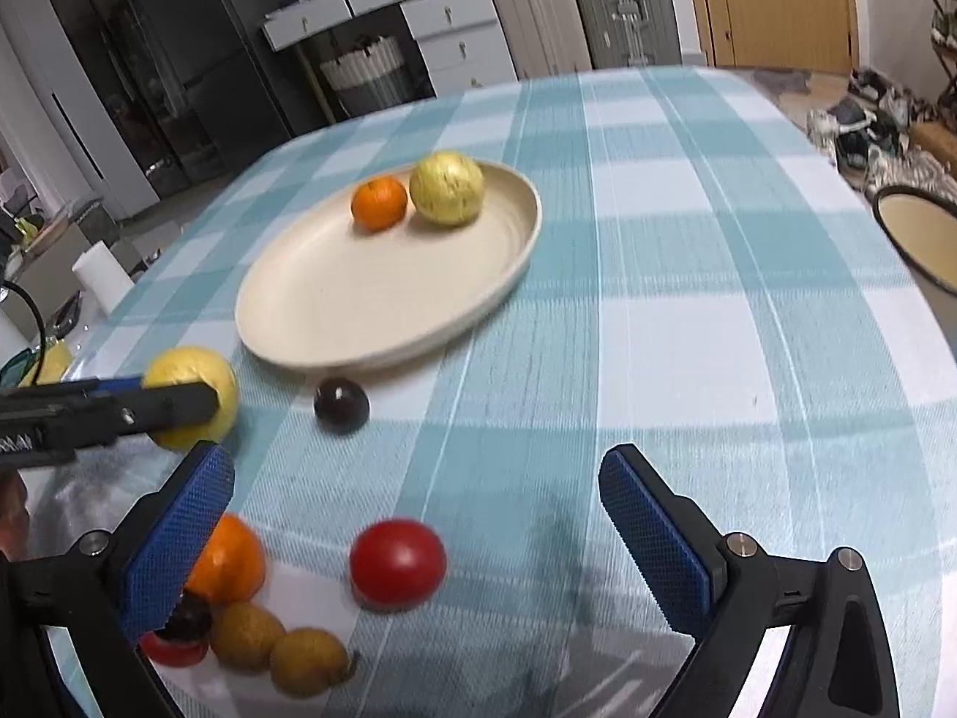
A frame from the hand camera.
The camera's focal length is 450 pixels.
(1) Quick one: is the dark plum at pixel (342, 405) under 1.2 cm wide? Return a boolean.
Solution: False
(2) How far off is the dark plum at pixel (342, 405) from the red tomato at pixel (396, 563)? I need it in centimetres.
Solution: 8.2
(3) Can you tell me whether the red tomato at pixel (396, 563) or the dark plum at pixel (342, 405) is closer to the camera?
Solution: red tomato
